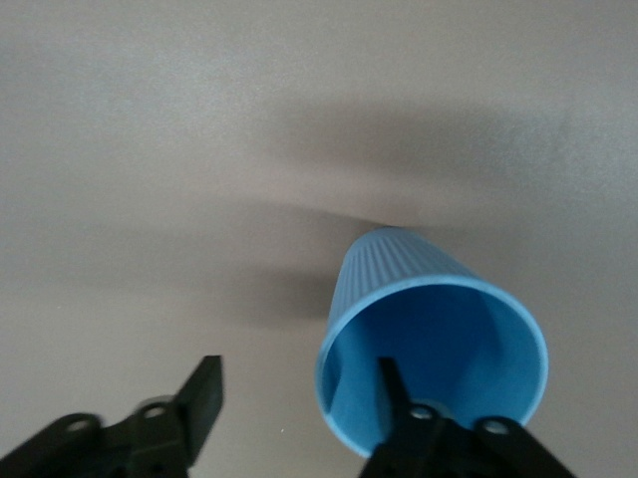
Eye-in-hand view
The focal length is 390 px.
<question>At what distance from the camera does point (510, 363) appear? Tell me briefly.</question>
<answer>Estimated at 15.0 centimeters.</answer>
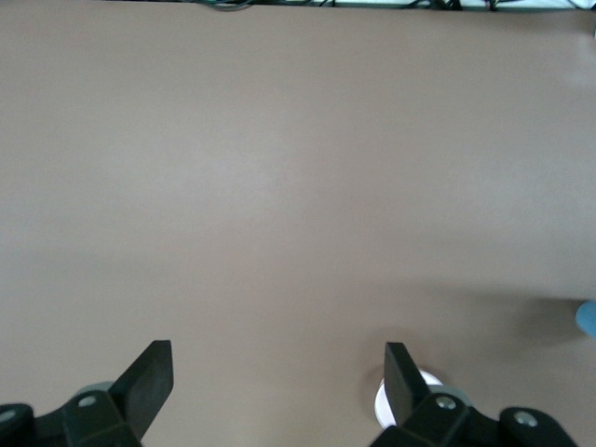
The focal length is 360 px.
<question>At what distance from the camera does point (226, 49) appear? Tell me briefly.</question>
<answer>Estimated at 61.9 centimeters.</answer>
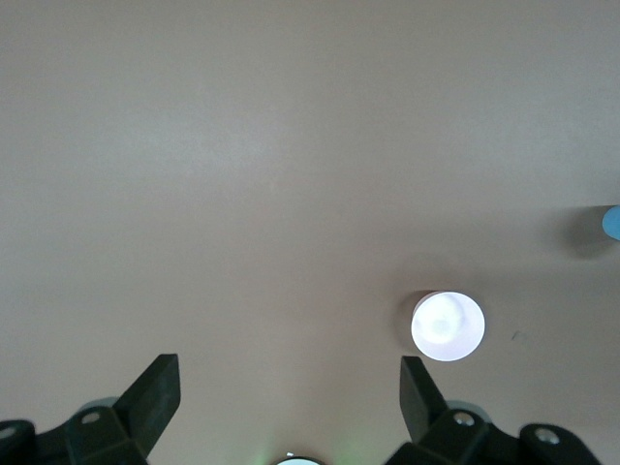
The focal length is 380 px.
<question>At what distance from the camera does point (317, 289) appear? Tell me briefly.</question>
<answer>Estimated at 65.4 centimeters.</answer>
